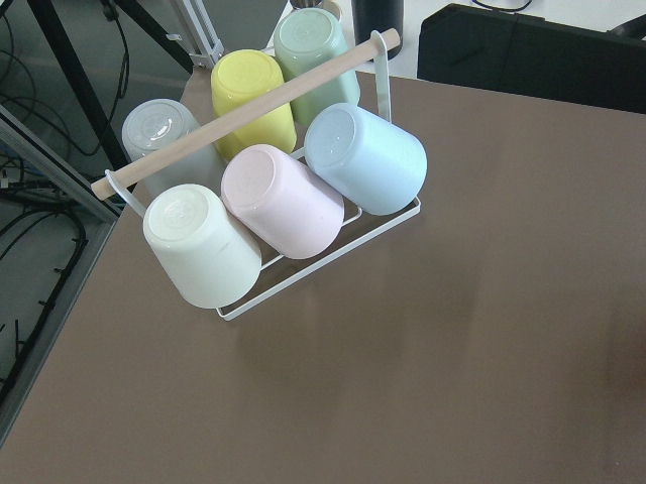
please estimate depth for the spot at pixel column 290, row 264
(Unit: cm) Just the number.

47.2

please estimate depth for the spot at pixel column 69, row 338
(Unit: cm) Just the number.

47.5

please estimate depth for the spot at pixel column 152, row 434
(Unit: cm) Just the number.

42.6

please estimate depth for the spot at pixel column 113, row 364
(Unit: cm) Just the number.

45.7

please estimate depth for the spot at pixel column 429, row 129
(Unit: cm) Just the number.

51.5

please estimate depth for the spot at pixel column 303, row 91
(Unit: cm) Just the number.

34.6

